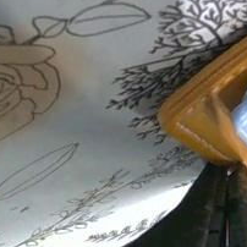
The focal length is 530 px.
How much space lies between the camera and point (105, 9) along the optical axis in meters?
0.07

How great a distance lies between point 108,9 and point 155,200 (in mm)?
90

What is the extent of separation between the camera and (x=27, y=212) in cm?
12.0

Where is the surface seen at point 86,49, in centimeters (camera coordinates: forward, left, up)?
(7.7, 0.5, 1.1)

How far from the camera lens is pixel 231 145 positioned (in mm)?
120

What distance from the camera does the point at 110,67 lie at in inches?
3.28

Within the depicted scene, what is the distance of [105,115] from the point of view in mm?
96

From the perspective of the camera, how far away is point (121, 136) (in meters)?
0.11

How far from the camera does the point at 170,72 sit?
0.09 meters

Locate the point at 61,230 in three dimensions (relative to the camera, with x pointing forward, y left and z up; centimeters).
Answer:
(14.0, 1.5, -2.7)

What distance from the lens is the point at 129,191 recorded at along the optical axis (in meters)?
0.14

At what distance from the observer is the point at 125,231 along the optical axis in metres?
0.17

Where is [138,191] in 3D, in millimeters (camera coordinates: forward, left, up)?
(140, -5, -18)
